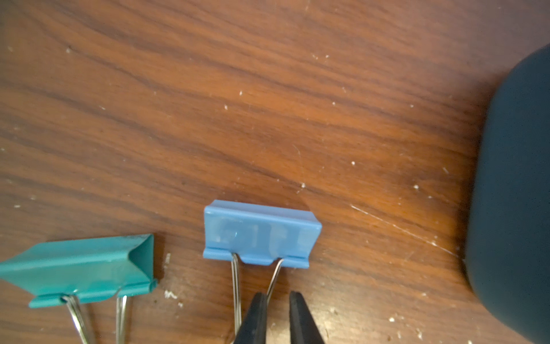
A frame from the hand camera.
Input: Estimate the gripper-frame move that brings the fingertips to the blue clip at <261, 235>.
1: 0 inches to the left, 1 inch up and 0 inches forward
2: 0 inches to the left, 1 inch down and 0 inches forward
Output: 1
